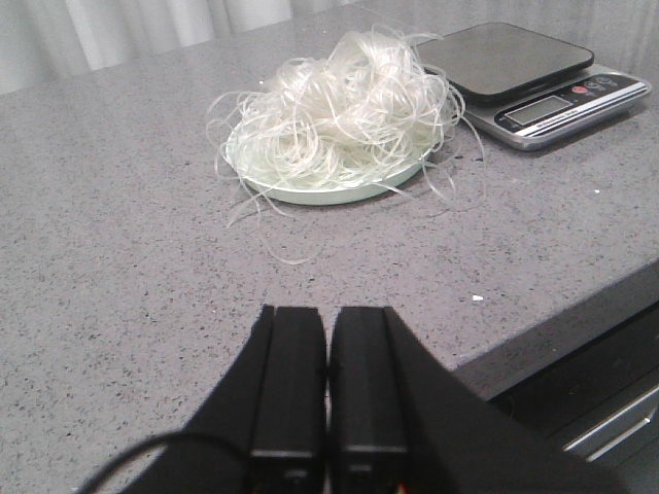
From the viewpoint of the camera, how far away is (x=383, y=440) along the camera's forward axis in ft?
0.248

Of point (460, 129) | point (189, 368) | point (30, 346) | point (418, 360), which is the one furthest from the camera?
point (460, 129)

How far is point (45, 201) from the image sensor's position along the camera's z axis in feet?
1.454

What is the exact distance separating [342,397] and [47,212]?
0.420 metres

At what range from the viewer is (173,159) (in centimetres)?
47.6

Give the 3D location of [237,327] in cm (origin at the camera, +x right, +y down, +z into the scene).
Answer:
(-5.5, 6.2, 30.1)

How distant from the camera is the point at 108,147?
51.3 cm

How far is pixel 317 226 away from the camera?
0.368 metres

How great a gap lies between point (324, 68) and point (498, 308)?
0.217 meters

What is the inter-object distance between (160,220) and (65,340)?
118 mm

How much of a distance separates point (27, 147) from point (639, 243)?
562 millimetres

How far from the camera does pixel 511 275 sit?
0.308m

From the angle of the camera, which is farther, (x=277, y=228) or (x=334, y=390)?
(x=277, y=228)

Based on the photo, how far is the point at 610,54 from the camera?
0.541m

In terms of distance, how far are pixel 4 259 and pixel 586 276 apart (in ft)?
1.325

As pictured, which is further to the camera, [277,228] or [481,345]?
[277,228]

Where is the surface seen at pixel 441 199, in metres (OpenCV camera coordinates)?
(0.083, -0.019, 0.377)

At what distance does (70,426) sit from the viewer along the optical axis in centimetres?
26.2

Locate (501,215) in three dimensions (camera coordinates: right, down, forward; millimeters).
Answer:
(120, -6, 354)

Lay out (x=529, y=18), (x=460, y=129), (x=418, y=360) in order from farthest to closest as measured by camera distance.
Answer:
(x=529, y=18), (x=460, y=129), (x=418, y=360)

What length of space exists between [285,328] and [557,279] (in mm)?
246

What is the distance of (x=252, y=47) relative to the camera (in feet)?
2.318

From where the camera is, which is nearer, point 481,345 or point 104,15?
point 481,345
